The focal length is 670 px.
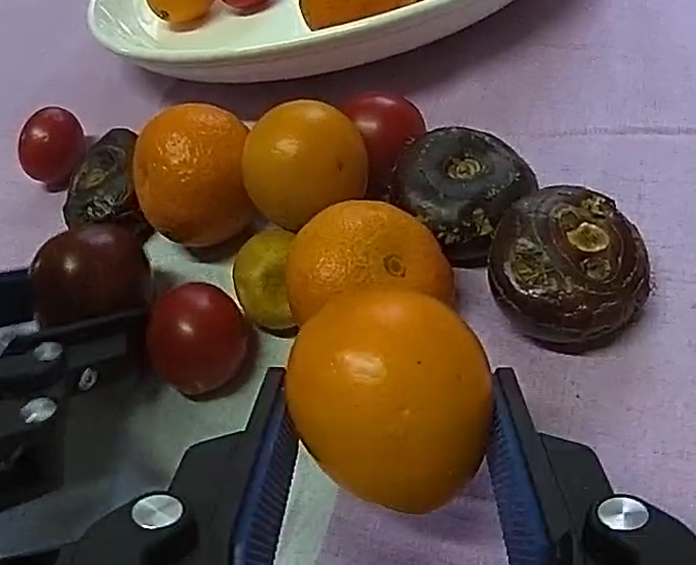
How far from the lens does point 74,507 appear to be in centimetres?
17.3

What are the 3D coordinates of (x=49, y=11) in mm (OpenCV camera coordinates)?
(-210, -181, 400)

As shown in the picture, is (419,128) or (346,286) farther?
(419,128)

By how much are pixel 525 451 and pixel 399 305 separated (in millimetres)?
32

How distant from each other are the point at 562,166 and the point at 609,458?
3.83 inches

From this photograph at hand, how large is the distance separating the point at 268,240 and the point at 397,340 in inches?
3.47

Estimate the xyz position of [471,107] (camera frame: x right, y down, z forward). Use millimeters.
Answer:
(44, -62, 228)

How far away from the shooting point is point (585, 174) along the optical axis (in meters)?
0.20

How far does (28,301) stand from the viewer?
19.8 cm

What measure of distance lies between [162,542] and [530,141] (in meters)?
0.18

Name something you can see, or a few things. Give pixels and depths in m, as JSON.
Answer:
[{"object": "orange fruit", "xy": [389, 397], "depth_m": 0.101}]

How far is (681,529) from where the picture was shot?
7.1cm

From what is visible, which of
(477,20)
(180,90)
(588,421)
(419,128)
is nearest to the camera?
(588,421)

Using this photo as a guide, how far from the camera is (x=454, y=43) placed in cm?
25.3

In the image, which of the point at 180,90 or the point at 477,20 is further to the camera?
the point at 180,90

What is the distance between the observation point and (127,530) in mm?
75

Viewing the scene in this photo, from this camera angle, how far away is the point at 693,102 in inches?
7.80

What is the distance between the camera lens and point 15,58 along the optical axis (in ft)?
1.21
